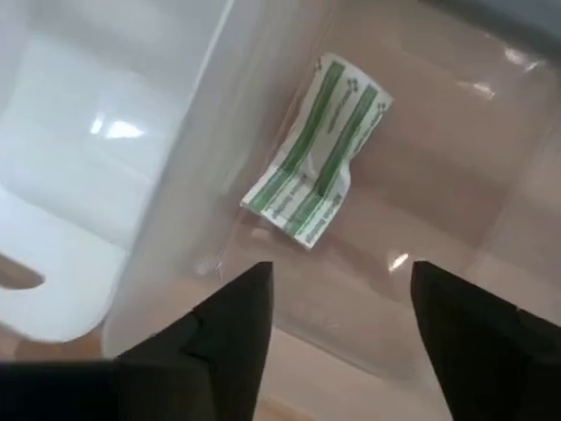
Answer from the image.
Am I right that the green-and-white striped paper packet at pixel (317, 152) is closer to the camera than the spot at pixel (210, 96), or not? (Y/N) N.
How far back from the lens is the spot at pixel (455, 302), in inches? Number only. 3.0
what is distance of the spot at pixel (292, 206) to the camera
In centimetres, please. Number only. 18.8
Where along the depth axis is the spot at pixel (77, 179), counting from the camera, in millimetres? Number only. 215
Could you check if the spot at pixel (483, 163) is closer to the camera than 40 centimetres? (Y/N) Y.
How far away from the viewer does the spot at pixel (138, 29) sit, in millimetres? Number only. 201
